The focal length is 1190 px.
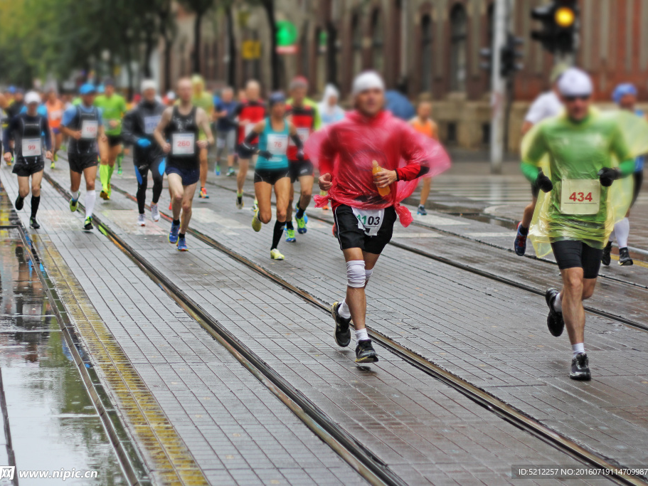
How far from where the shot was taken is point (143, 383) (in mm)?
6903

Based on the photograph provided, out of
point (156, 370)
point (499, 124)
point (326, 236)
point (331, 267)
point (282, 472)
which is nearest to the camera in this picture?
point (282, 472)

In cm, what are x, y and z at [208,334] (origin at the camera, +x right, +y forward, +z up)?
(-83, 852, -65)

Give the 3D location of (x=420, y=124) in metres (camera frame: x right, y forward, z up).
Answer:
(1.48, 18.17, 1.81)

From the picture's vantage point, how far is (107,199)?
1948 cm

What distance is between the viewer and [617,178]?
733 cm

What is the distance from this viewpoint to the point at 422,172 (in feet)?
25.7

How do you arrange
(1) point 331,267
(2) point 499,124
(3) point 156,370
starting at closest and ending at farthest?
(3) point 156,370, (1) point 331,267, (2) point 499,124

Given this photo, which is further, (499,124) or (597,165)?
(499,124)

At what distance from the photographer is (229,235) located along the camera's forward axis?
48.9 feet

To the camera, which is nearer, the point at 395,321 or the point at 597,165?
the point at 597,165

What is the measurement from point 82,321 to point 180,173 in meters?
4.80

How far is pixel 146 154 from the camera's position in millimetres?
15617

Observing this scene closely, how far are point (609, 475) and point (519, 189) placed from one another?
60.9 ft

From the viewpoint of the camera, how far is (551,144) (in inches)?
294

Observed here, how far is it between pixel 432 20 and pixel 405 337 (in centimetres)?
3434

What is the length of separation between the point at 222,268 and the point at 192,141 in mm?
1872

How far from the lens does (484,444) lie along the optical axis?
583cm

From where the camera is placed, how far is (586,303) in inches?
402

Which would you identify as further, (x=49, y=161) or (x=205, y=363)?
(x=49, y=161)

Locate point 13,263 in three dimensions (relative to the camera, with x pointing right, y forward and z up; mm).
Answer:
(-3102, 11843, -206)

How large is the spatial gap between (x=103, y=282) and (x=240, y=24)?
110ft

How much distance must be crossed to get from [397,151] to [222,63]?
2501 inches
